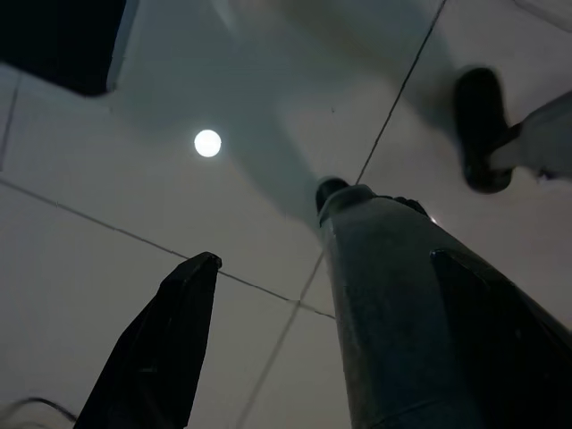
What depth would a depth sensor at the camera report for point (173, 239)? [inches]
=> 24.3 inches
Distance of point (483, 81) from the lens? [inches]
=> 20.5 inches
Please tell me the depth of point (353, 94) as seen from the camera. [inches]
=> 21.6 inches
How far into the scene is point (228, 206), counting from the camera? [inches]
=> 23.6 inches
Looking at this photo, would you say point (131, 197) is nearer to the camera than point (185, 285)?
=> no
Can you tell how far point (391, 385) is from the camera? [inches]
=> 4.0 inches
